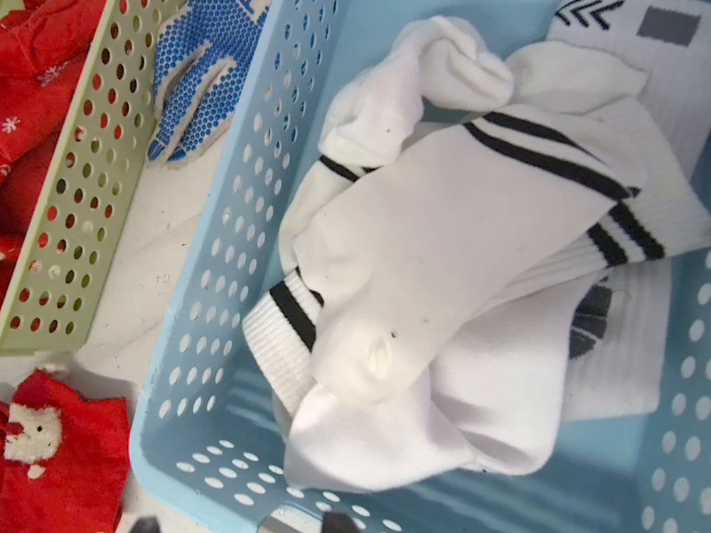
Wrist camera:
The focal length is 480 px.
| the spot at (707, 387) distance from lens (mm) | 221 |
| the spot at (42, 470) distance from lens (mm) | 254 |
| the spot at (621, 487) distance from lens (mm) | 249 |
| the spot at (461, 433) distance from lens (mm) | 198 |
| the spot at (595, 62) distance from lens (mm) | 267 |
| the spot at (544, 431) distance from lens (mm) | 205 |
